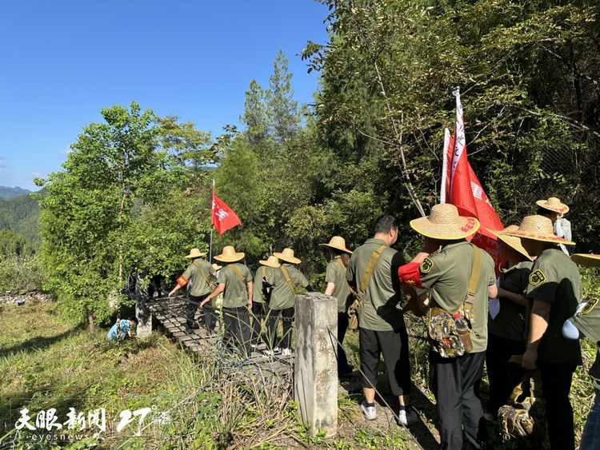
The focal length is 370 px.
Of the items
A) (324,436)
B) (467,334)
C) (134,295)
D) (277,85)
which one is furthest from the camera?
(277,85)

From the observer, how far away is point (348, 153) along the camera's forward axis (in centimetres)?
1490

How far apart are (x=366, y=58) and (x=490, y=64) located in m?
3.19

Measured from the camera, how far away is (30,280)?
66.5ft

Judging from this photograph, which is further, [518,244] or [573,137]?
[573,137]

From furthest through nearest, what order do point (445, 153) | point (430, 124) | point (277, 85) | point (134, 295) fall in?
point (277, 85), point (134, 295), point (430, 124), point (445, 153)

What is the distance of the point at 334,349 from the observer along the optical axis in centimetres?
292

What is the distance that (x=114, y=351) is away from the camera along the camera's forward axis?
725 cm

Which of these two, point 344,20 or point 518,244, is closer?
point 518,244

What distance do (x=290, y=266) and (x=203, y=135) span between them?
2160 cm

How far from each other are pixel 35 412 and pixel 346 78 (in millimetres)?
11798

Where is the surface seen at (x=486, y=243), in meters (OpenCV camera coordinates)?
(1.72, 0.17, 3.44)

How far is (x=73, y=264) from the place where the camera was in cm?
673

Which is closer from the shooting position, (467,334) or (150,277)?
(467,334)

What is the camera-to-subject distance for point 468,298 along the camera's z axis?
2457 millimetres

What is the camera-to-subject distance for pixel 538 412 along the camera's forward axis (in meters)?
2.28

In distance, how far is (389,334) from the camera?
3.17m

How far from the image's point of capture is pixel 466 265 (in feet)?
8.02

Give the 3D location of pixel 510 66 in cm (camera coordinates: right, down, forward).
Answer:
(447, -337, 796)

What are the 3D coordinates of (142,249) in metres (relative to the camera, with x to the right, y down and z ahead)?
(-2.92, 0.46, 6.95)

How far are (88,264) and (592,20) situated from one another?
31.0 feet

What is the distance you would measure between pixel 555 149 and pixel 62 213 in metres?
9.51

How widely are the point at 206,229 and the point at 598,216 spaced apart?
7.71m
